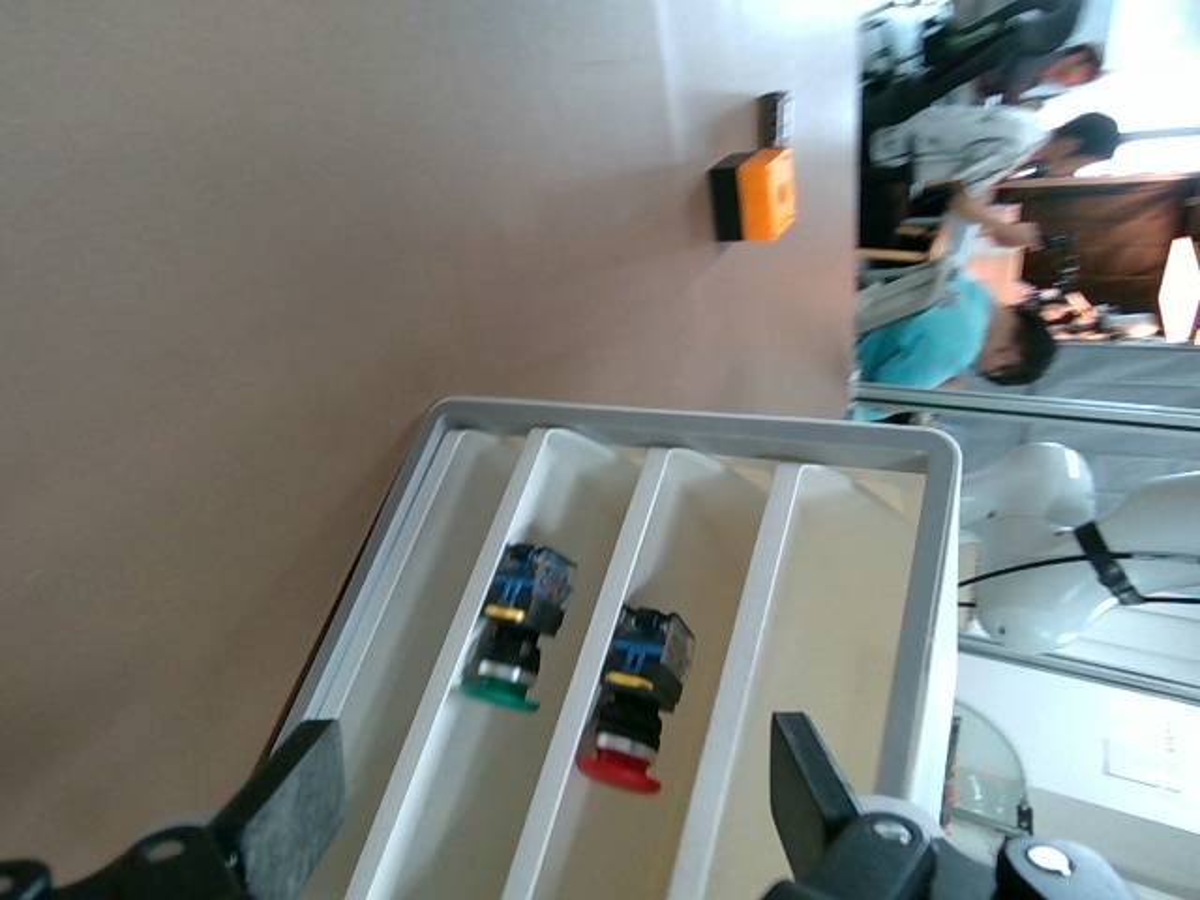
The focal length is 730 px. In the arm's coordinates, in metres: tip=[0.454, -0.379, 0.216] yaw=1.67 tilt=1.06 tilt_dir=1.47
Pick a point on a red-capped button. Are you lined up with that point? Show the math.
Red-capped button: pixel (623, 720)
Going straight down, the gripper lands at: (63, 555)
Gap right in the picture ≈ 0.127 m
Gap up in the picture ≈ -0.094 m
Picture right, in the arm's axes = (cos(yaw), sin(yaw)) = (cos(1.67), sin(1.67)) = (-0.099, 0.995)
Picture up, in the arm's axes = (-sin(yaw), cos(yaw)) = (-0.995, -0.099)
Move = gap right × picture right + gap up × picture up = 0.127 × (-0.099, 0.995) + (-0.094) × (-0.995, -0.099) = (0.081, 0.136) m
Target = tip + move = (0.454, -0.379) + (0.081, 0.136) = (0.535, -0.243) m
Length of the move = √(0.081² + 0.136²) = 0.158 m
Lined up (within 0.02 m)? 0.158 ≥ 0.02, so no
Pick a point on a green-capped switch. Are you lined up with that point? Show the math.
Green-capped switch: pixel (510, 647)
Going straight down, the gripper lands at: (63, 555)
Gap right in the picture ≈ 0.127 m
Gap up in the picture ≈ -0.074 m
Picture right, in the arm's axes = (cos(yaw), sin(yaw)) = (cos(1.67), sin(1.67)) = (-0.099, 0.995)
Picture up, in the arm's axes = (-sin(yaw), cos(yaw)) = (-0.995, -0.099)
Move = gap right × picture right + gap up × picture up = 0.127 × (-0.099, 0.995) + (-0.074) × (-0.995, -0.099) = (0.061, 0.134) m
Target = tip + move = (0.454, -0.379) + (0.061, 0.134) = (0.515, -0.245) m
Length of the move = √(0.061² + 0.134²) = 0.147 m
Lined up (within 0.02 m)? 0.147 ≥ 0.02, so no
